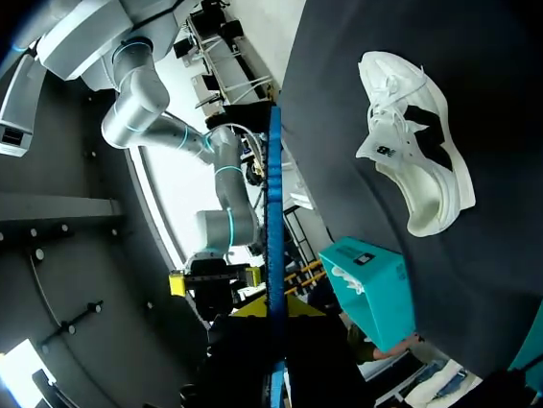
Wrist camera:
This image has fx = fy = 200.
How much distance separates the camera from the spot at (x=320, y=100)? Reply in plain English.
Roughly 0.51m from the viewpoint.

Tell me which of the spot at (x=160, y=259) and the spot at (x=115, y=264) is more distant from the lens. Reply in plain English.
The spot at (x=160, y=259), by depth.

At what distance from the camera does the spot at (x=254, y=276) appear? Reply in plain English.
Looks like 0.27m.

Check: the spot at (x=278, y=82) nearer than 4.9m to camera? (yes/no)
yes

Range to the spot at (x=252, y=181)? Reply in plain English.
Around 3.21m.

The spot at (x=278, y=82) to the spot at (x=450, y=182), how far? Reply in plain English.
It's about 2.89m.

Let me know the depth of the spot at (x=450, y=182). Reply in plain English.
0.18m.

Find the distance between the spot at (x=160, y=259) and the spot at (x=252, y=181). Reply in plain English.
Roughly 1.98m.

